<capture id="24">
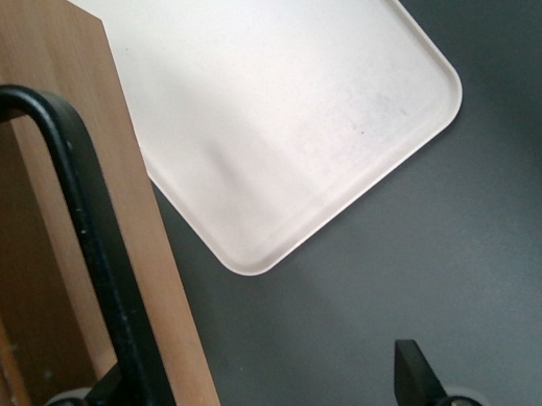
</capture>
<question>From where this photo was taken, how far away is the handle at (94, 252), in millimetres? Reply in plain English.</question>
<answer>Depth: 113 mm.</answer>
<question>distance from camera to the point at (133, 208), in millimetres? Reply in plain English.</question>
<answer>I'd estimate 198 mm.</answer>
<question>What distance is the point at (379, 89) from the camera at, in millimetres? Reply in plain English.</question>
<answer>The camera is 351 mm from the point at (379, 89).</answer>
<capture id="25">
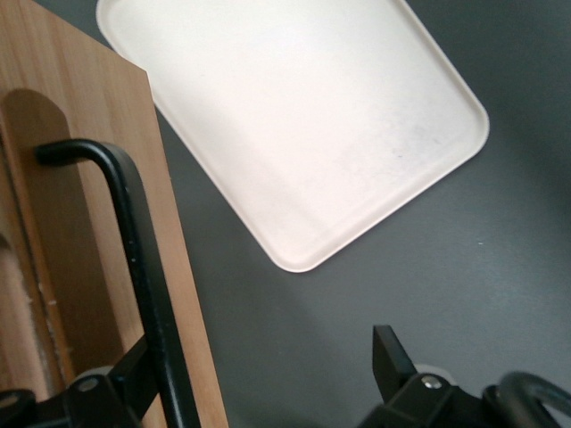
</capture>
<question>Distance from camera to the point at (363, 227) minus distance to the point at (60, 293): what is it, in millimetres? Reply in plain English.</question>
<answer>The point at (363, 227) is farther by 253 mm.</answer>
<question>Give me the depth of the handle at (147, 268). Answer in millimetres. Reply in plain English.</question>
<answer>Estimated at 120 mm.</answer>
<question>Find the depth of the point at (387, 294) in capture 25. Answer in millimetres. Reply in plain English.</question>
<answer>Roughly 389 mm from the viewpoint.</answer>
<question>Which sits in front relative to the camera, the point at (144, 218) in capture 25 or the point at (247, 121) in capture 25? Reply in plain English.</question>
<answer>That's the point at (144, 218) in capture 25.</answer>
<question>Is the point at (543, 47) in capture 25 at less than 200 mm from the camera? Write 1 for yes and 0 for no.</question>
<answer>0</answer>
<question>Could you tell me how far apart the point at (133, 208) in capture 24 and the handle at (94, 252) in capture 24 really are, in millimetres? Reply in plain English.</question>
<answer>Somewhere around 87 mm.</answer>
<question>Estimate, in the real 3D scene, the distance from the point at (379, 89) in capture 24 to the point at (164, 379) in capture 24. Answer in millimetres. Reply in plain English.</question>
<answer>Straight line: 303 mm.</answer>
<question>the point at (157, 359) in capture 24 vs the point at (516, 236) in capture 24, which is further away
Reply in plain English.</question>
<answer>The point at (516, 236) in capture 24 is the more distant one.</answer>
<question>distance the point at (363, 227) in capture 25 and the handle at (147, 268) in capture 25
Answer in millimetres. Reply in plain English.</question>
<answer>Approximately 292 mm.</answer>
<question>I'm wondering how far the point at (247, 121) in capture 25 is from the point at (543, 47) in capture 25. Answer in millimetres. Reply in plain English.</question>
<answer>approx 310 mm</answer>
